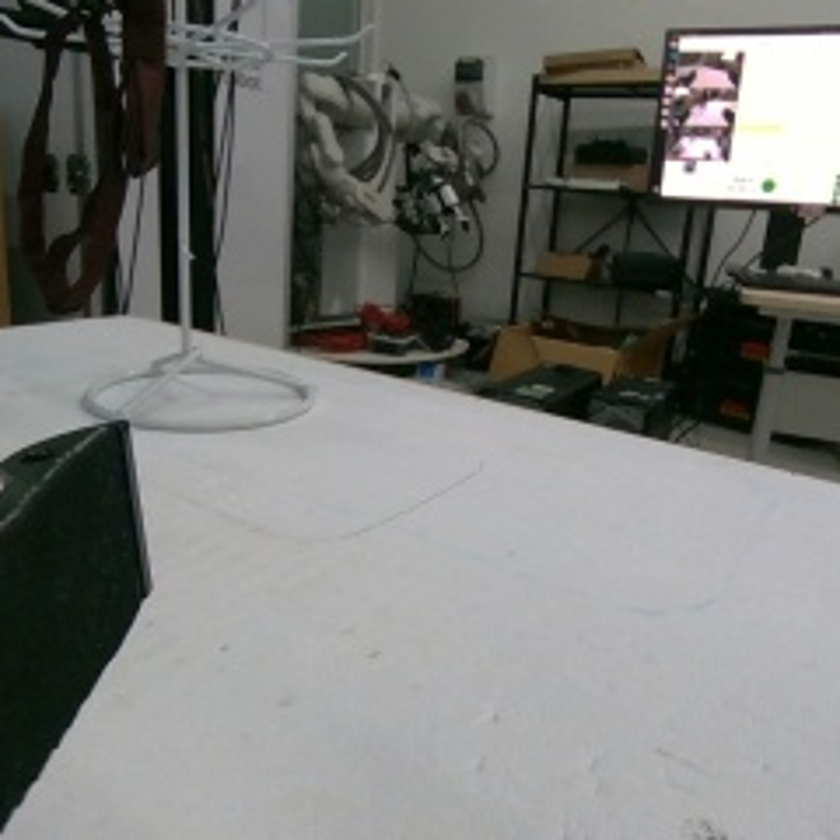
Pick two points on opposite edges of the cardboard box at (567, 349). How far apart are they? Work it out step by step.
True size ≈ 62.5 cm
Opposite edges: (494, 352), (666, 347)
Apparent size = √((666 − 494)² + (352 − 347)²) = 172 px
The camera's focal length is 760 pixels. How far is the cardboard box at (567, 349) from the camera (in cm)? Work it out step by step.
Distance from the camera = focal length × true size ÷ apparent size = 760 × 62.5 ÷ 172 = 276.2 cm
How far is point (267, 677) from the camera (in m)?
0.215
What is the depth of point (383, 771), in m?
0.183
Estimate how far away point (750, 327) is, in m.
2.690
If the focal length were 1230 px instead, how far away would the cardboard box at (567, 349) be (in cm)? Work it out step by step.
Distance from the camera = focal length × true size ÷ apparent size = 1230 × 62.5 ÷ 172 = 446.9 cm
